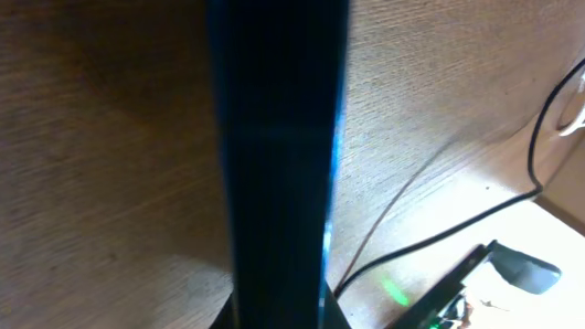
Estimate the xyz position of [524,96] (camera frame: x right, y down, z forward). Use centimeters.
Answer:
(18.4, -5.4, 27.8)

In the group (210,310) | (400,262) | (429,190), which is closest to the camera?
(210,310)

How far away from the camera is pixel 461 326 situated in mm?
539

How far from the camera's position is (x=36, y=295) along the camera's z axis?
3.72 inches

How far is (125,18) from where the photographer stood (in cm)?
6.9

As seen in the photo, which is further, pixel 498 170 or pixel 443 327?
pixel 443 327

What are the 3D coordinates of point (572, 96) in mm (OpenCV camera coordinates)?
(319, -77, 401)

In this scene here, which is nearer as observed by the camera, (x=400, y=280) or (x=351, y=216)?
(x=351, y=216)

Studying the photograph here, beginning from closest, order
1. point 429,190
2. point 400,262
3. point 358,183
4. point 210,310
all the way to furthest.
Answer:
point 210,310 < point 358,183 < point 429,190 < point 400,262

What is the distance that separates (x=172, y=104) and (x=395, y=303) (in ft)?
1.340

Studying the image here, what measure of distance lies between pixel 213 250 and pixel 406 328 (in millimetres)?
470

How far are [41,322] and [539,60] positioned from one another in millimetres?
311

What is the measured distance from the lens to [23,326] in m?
0.098

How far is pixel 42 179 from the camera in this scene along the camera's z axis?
0.078 meters

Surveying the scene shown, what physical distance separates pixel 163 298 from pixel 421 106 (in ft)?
0.458

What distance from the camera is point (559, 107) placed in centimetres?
38.7

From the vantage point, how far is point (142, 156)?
90 millimetres

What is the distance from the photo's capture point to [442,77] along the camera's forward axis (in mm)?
169

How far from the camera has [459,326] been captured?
0.536 metres

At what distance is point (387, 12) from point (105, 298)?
5.07 inches

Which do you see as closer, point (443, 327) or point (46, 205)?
point (46, 205)

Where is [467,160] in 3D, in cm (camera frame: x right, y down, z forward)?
(13.6, -0.3, 27.6)

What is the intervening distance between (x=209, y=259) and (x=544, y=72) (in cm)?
29.1
